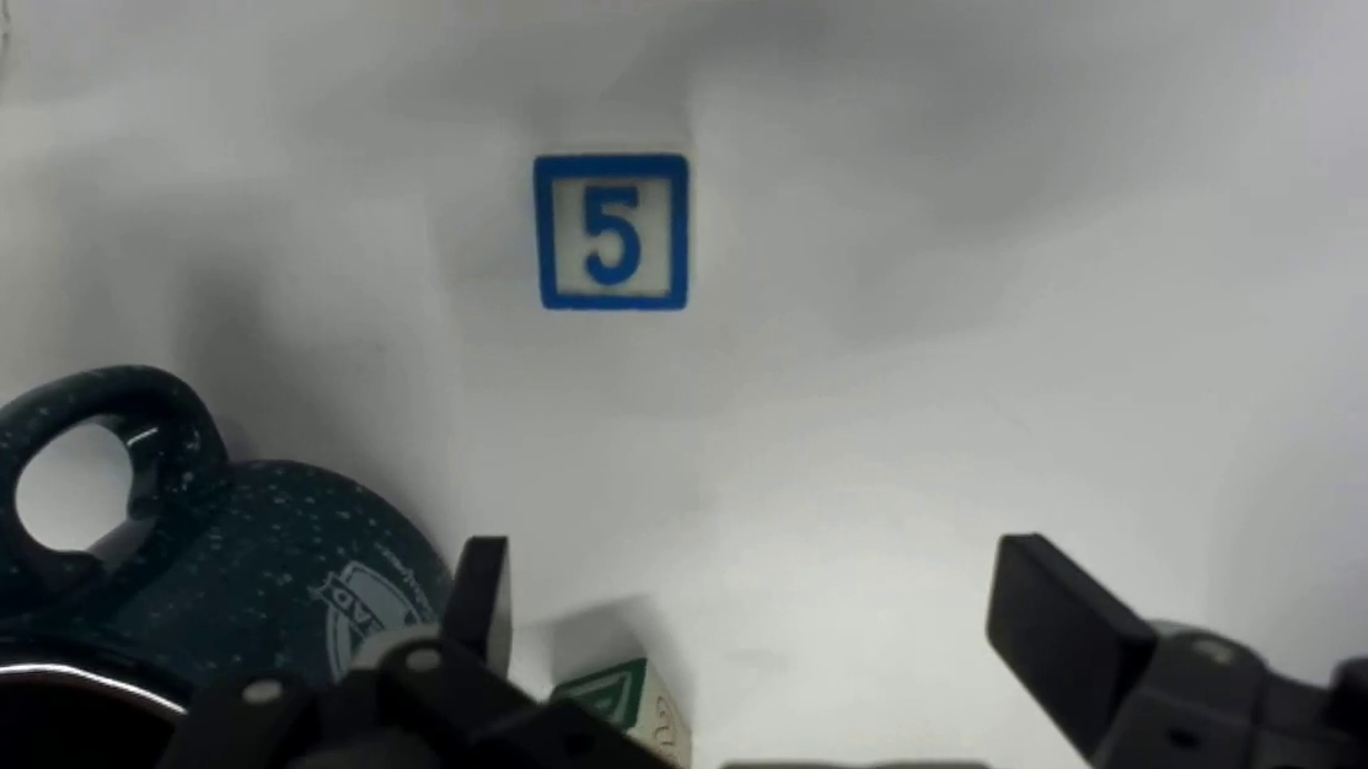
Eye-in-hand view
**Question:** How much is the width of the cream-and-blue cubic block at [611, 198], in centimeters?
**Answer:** My estimate is 2.9 centimeters.

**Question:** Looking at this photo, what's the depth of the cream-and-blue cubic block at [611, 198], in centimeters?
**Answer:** The depth is 17.0 centimeters.

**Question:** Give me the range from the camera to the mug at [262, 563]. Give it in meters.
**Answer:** Roughly 0.196 meters.

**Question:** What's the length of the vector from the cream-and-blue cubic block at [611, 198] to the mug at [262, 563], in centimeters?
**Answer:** 10.8 centimeters

